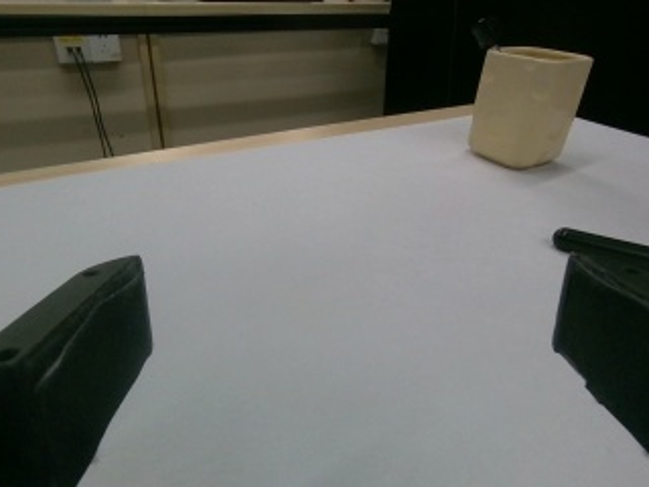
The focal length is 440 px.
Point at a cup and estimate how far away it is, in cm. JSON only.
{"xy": [528, 104], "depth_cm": 42.2}
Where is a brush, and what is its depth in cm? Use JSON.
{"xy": [639, 252], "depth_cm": 30.4}
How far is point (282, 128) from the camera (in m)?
1.763
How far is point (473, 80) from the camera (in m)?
1.387
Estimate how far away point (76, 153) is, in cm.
137.5
